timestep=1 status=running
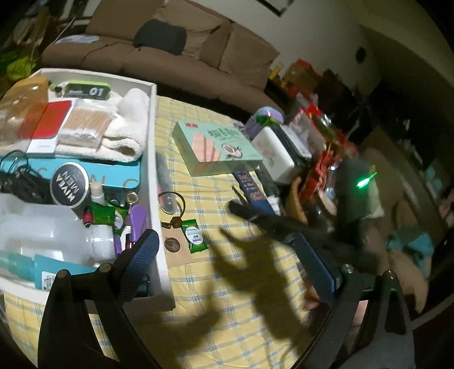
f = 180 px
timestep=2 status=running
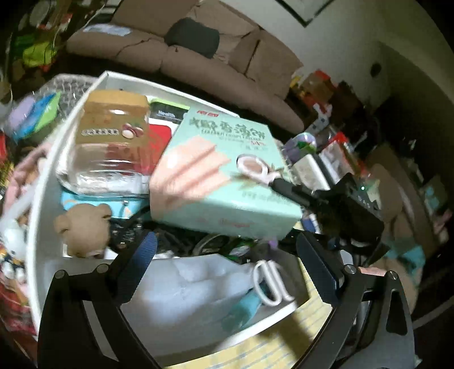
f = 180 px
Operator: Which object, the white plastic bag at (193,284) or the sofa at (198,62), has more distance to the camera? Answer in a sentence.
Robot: I'd go with the sofa.
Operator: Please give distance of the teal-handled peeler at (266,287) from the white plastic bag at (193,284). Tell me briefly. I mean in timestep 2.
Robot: Somewhere around 11.3 cm.
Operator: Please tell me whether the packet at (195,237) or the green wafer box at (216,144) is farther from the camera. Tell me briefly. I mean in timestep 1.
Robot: Looks like the green wafer box.
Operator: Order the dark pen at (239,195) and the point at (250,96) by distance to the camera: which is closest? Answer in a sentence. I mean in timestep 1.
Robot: The dark pen at (239,195) is closer to the camera.
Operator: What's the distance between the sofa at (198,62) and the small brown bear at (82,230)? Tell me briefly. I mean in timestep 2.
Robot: 102.4 cm
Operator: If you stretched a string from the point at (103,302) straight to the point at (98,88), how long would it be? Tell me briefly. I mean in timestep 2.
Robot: Looks like 28.6 cm.
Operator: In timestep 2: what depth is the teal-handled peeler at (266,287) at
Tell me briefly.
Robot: Maybe 19.9 cm.
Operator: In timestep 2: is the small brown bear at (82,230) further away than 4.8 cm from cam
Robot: yep
